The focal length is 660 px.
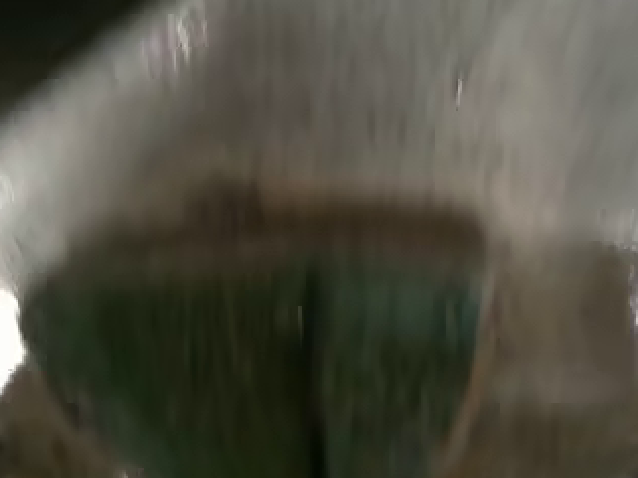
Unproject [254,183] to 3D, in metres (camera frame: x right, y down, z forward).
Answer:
(-0.008, -0.007, 0.084)

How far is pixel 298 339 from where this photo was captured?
0.083 meters

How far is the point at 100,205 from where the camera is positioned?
3.38 inches

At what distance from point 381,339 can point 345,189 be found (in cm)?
2.0

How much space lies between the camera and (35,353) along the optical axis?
0.298ft

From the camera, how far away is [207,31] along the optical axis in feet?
0.272

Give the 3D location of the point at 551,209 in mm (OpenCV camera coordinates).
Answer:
(30, -4, 86)

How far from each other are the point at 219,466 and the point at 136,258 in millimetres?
30

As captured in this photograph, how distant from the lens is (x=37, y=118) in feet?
0.278

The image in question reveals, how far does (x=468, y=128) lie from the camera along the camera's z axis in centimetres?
8.4

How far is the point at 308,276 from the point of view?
0.272 feet

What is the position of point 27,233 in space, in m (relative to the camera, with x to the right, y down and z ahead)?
(-0.039, -0.001, 0.088)

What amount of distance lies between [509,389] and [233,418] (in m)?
0.037

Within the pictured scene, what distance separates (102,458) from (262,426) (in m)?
0.024

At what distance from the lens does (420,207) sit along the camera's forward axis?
0.085 meters

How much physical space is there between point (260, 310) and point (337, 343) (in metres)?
0.011

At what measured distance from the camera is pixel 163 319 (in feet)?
0.280
